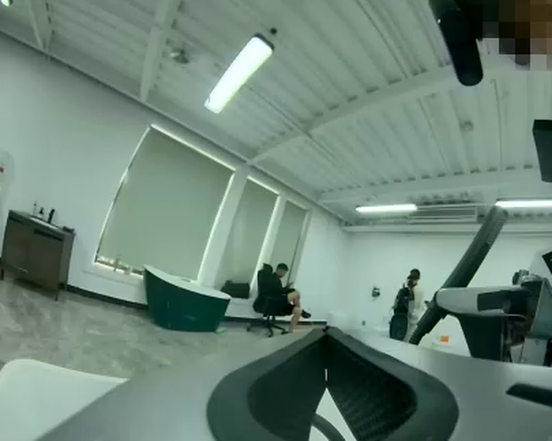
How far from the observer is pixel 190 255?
11.263 feet

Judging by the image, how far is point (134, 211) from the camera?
2985 millimetres

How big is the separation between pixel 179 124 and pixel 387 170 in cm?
356.1

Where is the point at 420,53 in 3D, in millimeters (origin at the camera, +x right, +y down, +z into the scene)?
(1122, -1432, 1160)

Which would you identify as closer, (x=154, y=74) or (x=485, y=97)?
(x=485, y=97)

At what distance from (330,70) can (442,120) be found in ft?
4.396

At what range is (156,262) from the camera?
3.137 metres

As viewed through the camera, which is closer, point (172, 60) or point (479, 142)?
point (479, 142)

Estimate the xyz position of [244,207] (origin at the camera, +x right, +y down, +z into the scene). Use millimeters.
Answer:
(-595, -245, 3932)

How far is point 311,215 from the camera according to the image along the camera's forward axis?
466.7cm

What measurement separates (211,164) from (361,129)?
258.2 cm

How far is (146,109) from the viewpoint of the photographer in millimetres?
2974

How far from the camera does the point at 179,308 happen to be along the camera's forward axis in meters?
2.520

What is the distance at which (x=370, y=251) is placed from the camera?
15.260ft

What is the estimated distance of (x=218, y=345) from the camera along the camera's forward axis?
243.8cm

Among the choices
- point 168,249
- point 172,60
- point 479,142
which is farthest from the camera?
point 168,249

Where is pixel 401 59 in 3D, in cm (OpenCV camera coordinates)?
(100.4, -142.4, 128.6)

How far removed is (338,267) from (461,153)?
3862 mm

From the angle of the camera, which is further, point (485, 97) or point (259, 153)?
point (259, 153)

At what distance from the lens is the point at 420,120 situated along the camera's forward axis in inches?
71.41

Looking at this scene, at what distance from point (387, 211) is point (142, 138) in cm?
486.7

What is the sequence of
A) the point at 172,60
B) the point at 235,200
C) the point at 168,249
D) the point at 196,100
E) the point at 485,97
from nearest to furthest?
the point at 485,97 → the point at 172,60 → the point at 196,100 → the point at 168,249 → the point at 235,200

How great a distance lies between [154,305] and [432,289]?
4749mm
